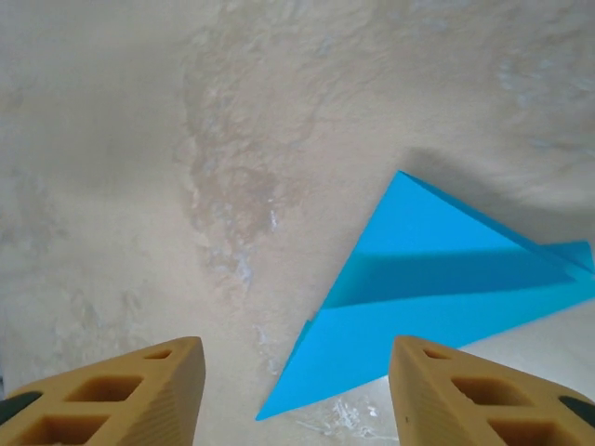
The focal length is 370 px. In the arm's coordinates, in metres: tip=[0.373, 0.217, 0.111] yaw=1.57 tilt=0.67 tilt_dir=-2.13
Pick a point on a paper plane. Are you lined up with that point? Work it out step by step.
Paper plane: at (437, 288)
Going straight down, the gripper lands at: (405, 276)
Error right in the image ~ 0.015 m
Error up in the image ~ -0.002 m
Image right, in the arm's axes = (cos(yaw), sin(yaw)) = (cos(1.57), sin(1.57)) = (0.001, 1.000)
Image up, in the arm's axes = (-sin(yaw), cos(yaw)) = (-1.000, 0.001)
Move = error right * image right + error up * image up = 0.015 * (0.001, 1.000) + (-0.002) * (-1.000, 0.001) = (0.002, 0.015) m
Goal = tip + move = (0.373, 0.217) + (0.002, 0.015) = (0.375, 0.232) m
Distance to move = sqrt(0.002**2 + 0.015**2) = 0.015 m
Lined up (within 0.02 m)? 0.015 < 0.02, so yes
